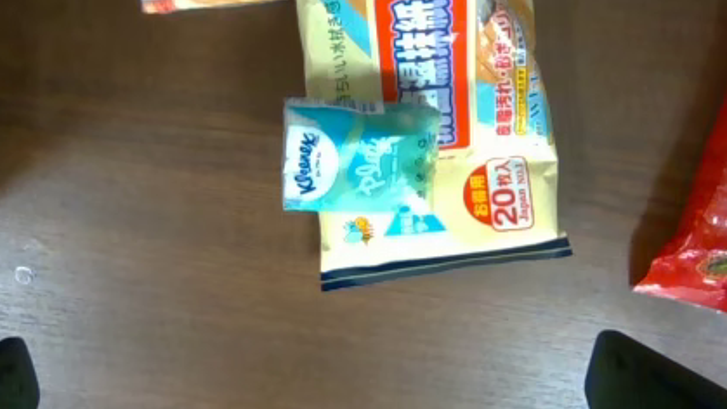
lens-to-spot at [722, 122] distance (m):
0.315
the spot at [316, 194] z distance from camera (m):
0.270
the spot at [431, 354] or the spot at [484, 148] nearer camera:
spot at [484, 148]
